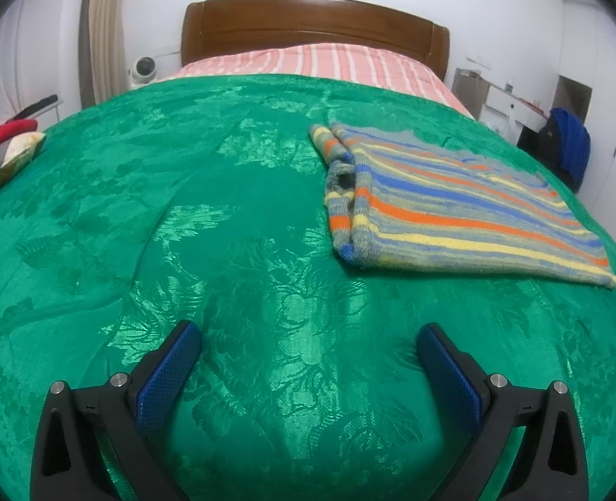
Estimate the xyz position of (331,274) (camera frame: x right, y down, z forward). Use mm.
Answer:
(11, 11, 121)

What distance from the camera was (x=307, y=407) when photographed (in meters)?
0.077

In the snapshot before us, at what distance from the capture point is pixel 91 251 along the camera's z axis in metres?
0.103

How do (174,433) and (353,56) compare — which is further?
(353,56)

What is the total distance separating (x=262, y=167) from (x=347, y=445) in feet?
0.601

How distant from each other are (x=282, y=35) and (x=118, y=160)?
1528 millimetres

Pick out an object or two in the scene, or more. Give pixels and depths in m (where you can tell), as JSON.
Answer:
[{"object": "folded striped garment", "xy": [449, 200], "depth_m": 0.165}, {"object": "shiny green leaf-patterned bedspread", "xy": [227, 234], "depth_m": 0.130}, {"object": "pink striped sheet", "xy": [311, 64], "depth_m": 1.010}, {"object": "wooden headboard", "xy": [314, 24]}]

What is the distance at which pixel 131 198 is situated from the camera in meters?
0.141

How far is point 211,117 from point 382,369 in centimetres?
32.6

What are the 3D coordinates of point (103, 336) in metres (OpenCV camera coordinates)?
(-0.088, 0.037, 0.079)

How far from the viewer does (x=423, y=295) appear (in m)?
0.116

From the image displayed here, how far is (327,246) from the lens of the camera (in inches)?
5.29

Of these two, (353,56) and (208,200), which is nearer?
(208,200)

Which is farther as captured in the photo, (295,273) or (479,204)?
(479,204)

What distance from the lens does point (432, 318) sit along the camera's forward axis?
10.6 cm

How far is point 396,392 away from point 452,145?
37.7 cm

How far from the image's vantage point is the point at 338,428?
7.1cm

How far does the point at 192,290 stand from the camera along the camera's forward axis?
105mm
